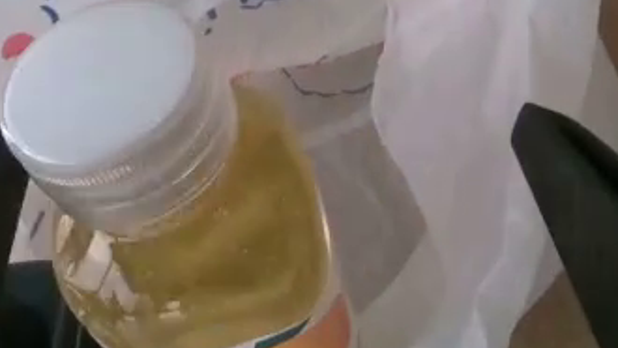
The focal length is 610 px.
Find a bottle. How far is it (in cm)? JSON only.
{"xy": [160, 152], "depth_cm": 10.3}
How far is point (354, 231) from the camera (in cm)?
26.9
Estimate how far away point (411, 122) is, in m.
0.26
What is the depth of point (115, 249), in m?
0.12
